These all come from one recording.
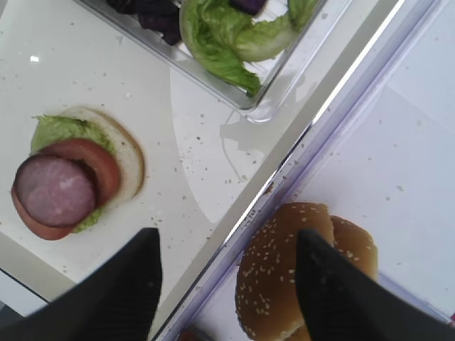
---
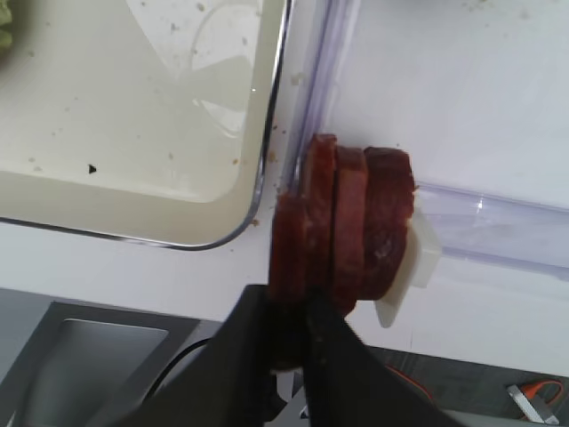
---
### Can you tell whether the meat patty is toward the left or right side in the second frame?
right

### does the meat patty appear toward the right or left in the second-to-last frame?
left

